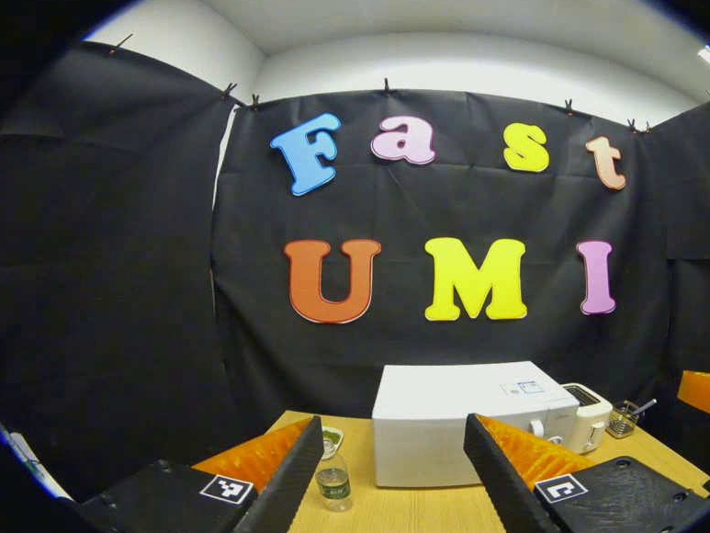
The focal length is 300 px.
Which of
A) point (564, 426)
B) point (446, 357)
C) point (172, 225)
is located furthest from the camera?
point (446, 357)

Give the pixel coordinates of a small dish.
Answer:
(333, 437)

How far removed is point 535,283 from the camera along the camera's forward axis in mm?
845

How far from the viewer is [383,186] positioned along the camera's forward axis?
36.82 inches

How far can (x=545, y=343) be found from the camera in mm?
800

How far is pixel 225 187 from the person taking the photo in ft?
3.04

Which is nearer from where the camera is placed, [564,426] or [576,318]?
[564,426]

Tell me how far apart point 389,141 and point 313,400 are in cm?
104.1

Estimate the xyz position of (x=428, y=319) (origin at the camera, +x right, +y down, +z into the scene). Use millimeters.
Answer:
(229, 188, 885)

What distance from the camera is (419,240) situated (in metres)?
0.91

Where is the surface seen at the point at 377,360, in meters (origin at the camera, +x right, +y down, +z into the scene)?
(0.064, 0.335, 0.875)

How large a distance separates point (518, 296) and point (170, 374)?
44.81 inches

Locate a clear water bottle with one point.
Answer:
(334, 481)

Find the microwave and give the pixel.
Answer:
(458, 420)

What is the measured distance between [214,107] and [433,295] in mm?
1100

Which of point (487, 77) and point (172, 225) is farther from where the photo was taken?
point (487, 77)

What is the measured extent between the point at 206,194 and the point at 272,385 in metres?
0.76

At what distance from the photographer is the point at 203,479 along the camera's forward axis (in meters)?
0.06

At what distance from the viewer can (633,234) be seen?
73.4 centimetres

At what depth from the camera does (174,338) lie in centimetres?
73.5
